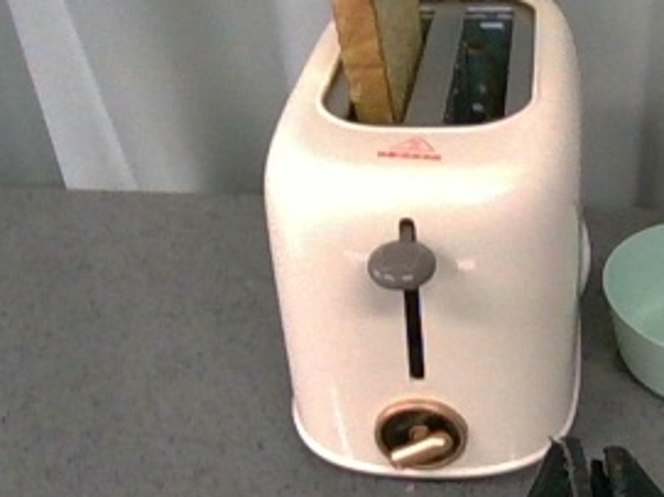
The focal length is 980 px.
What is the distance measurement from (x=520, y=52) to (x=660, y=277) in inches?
6.39

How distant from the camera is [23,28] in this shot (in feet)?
2.15

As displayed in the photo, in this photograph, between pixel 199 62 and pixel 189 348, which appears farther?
pixel 199 62

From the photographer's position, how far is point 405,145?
37.4cm

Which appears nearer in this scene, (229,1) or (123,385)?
(123,385)

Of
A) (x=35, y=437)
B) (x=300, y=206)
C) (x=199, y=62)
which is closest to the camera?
(x=300, y=206)

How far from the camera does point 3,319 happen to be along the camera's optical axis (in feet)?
1.98

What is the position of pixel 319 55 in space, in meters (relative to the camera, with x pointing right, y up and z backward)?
(-0.004, 0.089, -0.458)

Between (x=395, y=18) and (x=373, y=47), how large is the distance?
0.04 m

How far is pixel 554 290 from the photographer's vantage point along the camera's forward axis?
1.261ft

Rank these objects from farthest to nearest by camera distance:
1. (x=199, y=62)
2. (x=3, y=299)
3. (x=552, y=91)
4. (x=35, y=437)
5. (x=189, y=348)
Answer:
(x=199, y=62)
(x=3, y=299)
(x=189, y=348)
(x=35, y=437)
(x=552, y=91)

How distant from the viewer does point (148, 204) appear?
708 millimetres

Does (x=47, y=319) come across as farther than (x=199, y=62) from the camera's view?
No

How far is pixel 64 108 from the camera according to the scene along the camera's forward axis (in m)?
0.68

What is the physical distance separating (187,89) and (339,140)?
0.31 metres

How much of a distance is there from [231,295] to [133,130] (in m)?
0.14

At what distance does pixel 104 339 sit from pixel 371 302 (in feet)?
0.79

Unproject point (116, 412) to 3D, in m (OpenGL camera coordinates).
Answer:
(-0.107, -0.084, -0.518)

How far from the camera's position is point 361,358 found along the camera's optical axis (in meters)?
0.40

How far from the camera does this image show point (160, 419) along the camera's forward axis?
0.51 m

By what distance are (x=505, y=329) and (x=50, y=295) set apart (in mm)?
336

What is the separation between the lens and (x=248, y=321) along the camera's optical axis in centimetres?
57.4

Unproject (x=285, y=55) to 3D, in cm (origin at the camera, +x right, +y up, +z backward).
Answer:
(-2.8, 12.2, -63.3)
